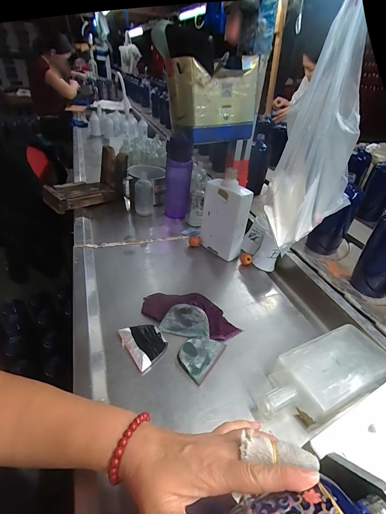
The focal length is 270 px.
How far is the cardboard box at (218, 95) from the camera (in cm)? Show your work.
Endpoints: (168, 100), (255, 100)
Real span ≈ 17.2 cm
Apparent span = 255 - 168 = 87 px
Depth = focal length * real span / apparent span = 270 * 17.2 / 87 = 53.4 cm
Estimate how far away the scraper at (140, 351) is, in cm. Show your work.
Endpoints: (120, 329), (147, 370)
Real span ≈ 8.0 cm
Apparent span = sqrt((147 - 120)^2 + (370 - 329)^2) = 49 px
Depth = focal length * real span / apparent span = 270 * 8.0 / 49 = 44.1 cm
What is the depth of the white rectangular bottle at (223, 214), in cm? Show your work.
Endpoints: (234, 169), (215, 254)
Real span ≈ 20.7 cm
Apparent span = sqrt((234 - 215)^2 + (254 - 169)^2) = 87 px
Depth = focal length * real span / apparent span = 270 * 20.7 / 87 = 64.2 cm
